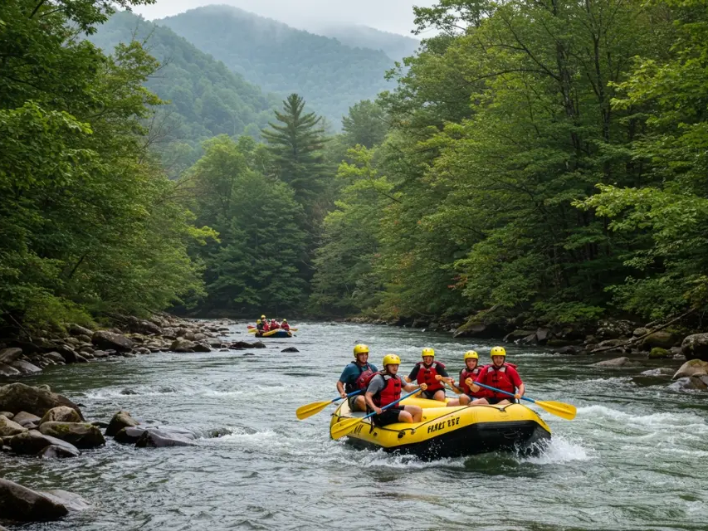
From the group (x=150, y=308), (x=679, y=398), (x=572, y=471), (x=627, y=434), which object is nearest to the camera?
(x=572, y=471)

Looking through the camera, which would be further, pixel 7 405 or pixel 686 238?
pixel 686 238

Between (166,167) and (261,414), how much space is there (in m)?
48.0

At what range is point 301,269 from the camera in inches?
2508

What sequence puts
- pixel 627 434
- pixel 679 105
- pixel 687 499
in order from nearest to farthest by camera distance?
1. pixel 687 499
2. pixel 627 434
3. pixel 679 105

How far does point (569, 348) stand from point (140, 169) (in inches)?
676

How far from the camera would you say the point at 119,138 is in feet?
71.3

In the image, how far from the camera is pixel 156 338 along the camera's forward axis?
86.8 ft

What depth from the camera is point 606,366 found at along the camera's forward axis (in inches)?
678

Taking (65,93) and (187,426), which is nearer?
(187,426)

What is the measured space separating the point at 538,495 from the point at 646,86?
11.5 metres

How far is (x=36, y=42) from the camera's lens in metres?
14.4

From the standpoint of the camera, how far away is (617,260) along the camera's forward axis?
23441mm

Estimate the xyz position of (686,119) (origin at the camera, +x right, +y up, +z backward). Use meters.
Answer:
(9.62, 4.21, -20.19)

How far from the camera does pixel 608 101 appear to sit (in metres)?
23.8

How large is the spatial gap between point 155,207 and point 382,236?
45.5ft

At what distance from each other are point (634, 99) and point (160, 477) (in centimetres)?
1306

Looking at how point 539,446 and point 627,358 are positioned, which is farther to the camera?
point 627,358

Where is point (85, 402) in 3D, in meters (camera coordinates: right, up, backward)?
(-4.71, -2.42, -12.48)

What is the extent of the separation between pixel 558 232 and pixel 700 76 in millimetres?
10811

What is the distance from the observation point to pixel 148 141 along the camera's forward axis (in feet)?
99.1

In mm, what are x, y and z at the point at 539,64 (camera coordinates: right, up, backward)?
(6473, 7007, -24409)

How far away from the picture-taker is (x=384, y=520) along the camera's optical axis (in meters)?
6.40
